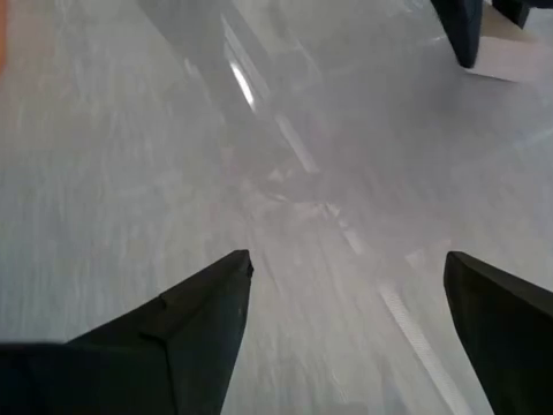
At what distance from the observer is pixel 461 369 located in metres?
0.157

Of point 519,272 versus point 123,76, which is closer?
point 519,272

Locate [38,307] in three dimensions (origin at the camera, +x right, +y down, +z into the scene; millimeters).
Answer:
(-118, 50, 197)

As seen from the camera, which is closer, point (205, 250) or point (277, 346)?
point (277, 346)

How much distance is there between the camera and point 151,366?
5.4 centimetres

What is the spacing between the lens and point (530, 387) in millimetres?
67

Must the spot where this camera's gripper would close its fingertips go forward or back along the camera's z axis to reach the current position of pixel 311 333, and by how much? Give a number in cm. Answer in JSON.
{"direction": "forward", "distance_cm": 6.6}

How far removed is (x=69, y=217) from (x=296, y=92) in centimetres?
15.8

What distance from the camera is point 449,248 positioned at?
18.6 cm

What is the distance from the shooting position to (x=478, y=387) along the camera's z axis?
0.153 meters

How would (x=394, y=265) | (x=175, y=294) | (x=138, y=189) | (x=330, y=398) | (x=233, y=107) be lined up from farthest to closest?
(x=233, y=107)
(x=138, y=189)
(x=394, y=265)
(x=330, y=398)
(x=175, y=294)

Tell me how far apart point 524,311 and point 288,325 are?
0.122m

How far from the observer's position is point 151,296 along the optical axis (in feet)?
0.633

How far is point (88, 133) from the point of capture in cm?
25.7

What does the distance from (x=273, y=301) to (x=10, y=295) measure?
13.4cm

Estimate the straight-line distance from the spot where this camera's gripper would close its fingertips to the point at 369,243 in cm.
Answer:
9.0

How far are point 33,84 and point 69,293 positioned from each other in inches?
6.88

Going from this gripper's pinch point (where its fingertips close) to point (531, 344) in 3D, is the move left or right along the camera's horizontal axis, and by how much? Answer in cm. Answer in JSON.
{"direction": "right", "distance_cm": 2.8}

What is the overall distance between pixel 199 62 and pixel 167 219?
132mm

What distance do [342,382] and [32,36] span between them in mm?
349

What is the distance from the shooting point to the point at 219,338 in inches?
3.14

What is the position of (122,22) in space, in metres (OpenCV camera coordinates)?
(-0.125, -0.152, 0.320)

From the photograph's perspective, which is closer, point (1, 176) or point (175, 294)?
point (175, 294)

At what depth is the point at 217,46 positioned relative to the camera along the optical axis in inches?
11.44

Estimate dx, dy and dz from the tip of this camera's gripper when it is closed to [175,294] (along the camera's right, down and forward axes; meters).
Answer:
(-0.041, -0.002, -0.031)

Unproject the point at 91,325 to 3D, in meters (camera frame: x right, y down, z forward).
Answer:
(-0.089, 0.057, 0.189)

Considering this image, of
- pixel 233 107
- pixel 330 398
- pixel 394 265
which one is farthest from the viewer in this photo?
pixel 233 107
